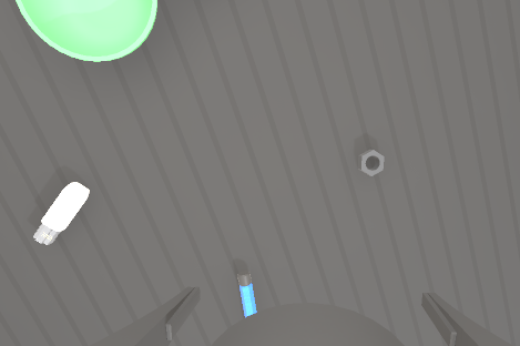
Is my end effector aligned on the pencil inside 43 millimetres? no
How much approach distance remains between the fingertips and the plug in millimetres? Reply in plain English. About 96 millimetres along the axis.
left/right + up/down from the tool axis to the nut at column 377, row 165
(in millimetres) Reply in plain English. Translate 56 millimetres right and 47 millimetres up.
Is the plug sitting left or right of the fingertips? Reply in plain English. Hmm, left.
